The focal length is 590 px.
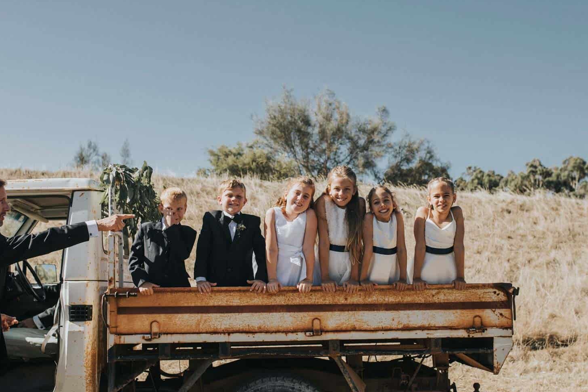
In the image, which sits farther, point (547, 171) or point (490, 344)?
point (547, 171)

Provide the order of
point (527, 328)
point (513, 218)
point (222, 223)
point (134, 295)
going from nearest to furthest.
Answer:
point (134, 295) → point (222, 223) → point (527, 328) → point (513, 218)

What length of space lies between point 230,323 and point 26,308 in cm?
225

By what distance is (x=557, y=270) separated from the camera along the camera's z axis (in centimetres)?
1368

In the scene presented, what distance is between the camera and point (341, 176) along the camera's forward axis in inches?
177

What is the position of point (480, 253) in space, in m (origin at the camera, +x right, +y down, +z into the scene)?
(4.63, 1.42, 14.70)

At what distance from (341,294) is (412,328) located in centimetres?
51

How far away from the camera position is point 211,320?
3.72 m

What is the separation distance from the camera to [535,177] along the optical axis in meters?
46.5

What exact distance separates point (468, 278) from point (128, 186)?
10.1m

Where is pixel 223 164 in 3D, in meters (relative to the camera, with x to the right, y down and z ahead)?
(-4.51, -2.00, 37.61)

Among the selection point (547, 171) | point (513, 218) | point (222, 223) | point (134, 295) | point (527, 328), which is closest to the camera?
point (134, 295)

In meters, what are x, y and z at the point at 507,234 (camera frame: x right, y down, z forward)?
(5.67, 1.01, 15.73)

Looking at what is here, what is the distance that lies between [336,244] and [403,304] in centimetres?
81

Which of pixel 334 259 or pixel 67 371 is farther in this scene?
pixel 334 259

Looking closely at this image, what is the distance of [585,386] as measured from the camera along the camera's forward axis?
7474 millimetres

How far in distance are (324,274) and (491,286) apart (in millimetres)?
1169

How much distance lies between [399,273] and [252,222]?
1.22 meters

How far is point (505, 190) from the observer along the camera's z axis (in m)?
19.5

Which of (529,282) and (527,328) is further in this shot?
(529,282)

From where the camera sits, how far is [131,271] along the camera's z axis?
4.24 meters

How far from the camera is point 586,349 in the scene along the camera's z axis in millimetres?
8767

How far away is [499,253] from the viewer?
14.7 m
